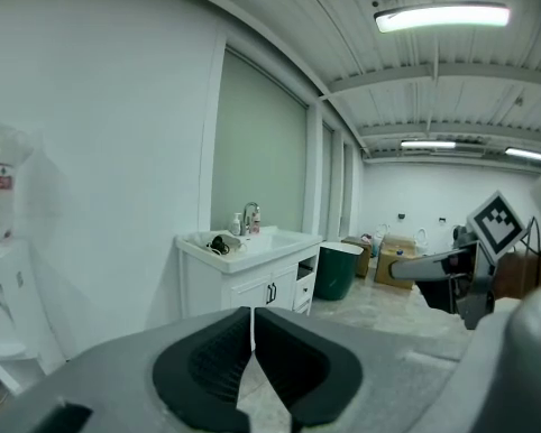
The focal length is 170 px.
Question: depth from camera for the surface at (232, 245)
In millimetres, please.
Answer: About 887mm.

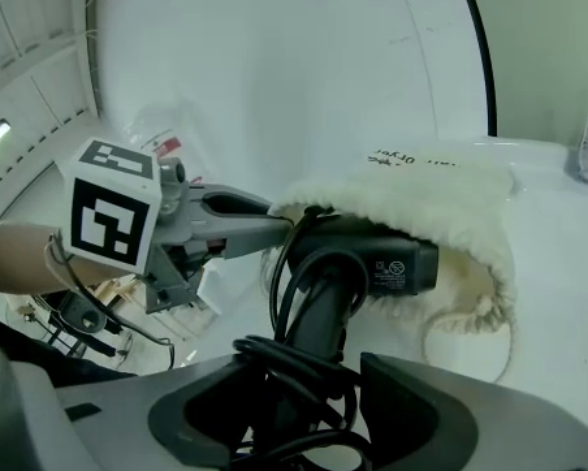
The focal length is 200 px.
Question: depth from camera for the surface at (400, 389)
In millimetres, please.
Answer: About 52mm.

